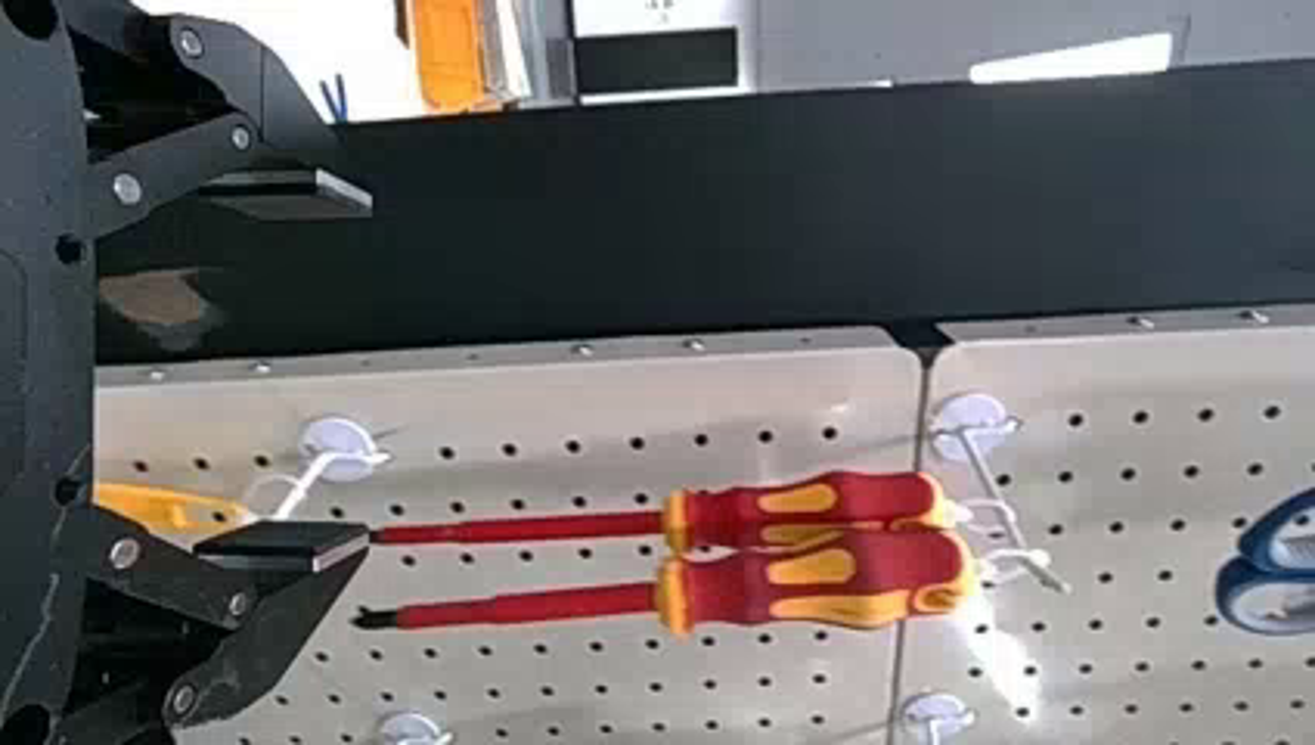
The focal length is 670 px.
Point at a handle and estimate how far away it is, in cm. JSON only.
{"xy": [860, 582], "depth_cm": 20.4}
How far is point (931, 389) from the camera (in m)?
0.30
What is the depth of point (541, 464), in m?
0.31
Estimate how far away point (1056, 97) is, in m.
0.29
